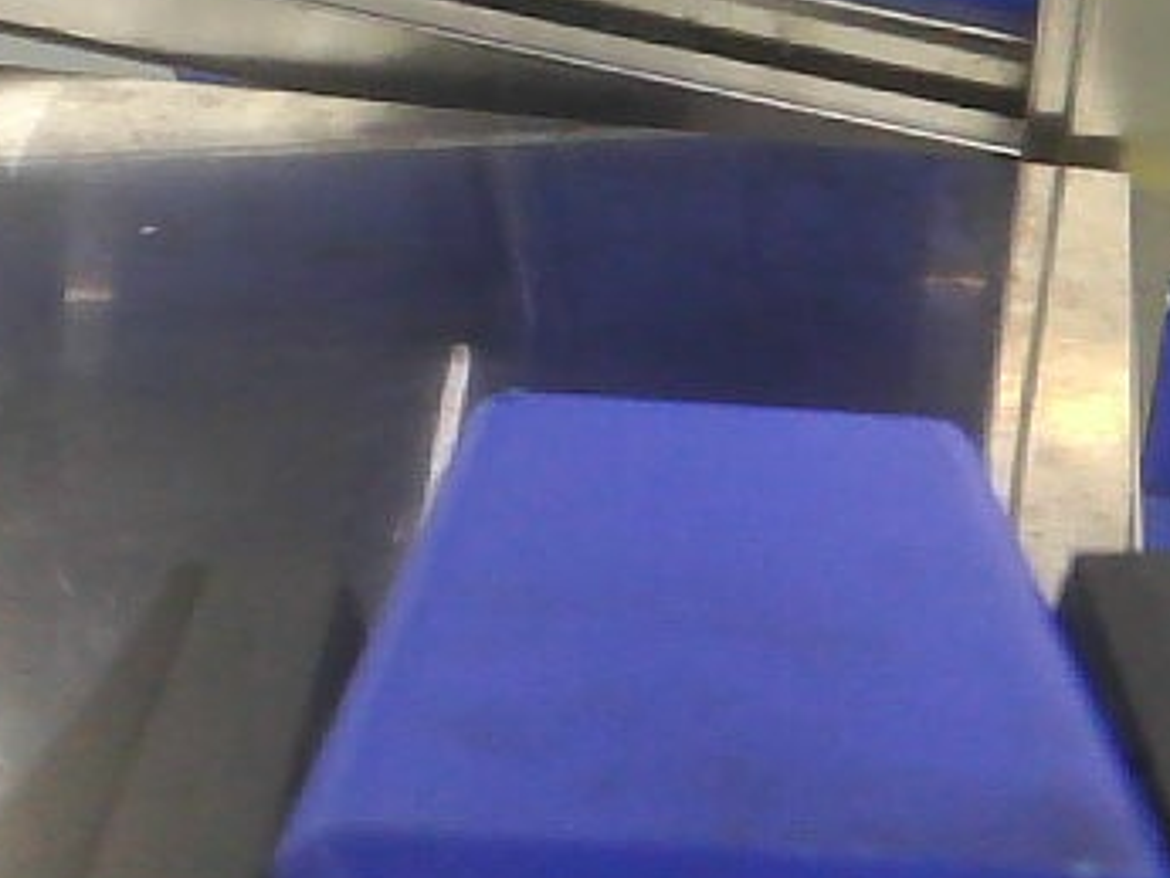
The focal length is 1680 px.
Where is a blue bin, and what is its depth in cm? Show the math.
Position in the image: (720, 777)
Opposite edges: (330, 740), (1107, 740)
Size in the image = 1107 − 330 = 777 px
Real size ≈ 3.8 cm
Depth = focal length × real size / size in the image = 1680 × 3.8 / 777 = 8.2 cm
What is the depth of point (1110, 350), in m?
0.548
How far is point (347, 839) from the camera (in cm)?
7.5
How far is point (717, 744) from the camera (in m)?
0.082
